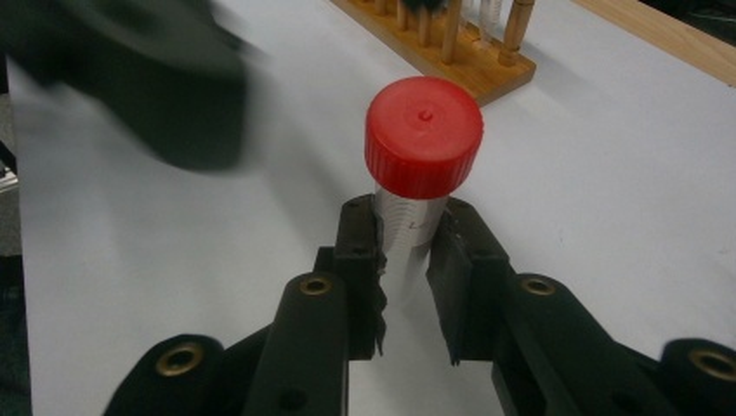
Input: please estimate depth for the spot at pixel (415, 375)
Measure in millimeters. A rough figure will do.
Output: approx. 183 mm
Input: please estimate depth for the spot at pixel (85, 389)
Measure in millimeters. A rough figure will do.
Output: approx. 180 mm
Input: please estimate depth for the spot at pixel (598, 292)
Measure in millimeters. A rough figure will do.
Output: approx. 205 mm
